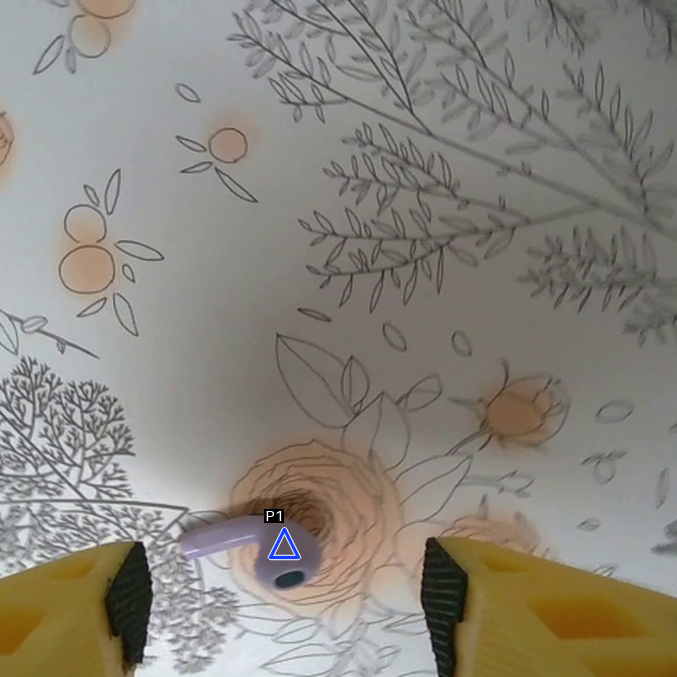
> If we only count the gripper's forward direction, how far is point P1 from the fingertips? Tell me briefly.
1.1 inches along the approach axis.
